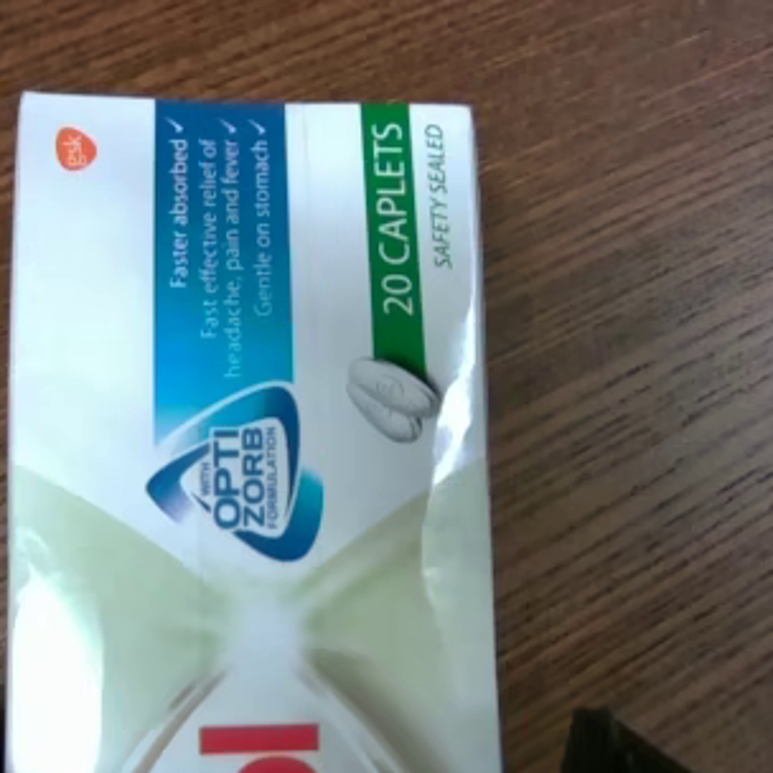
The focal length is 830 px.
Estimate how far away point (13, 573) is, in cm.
8.1
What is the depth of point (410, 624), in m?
0.084
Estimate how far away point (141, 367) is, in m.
0.084
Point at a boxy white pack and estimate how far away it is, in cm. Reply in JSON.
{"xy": [253, 710], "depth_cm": 8.0}
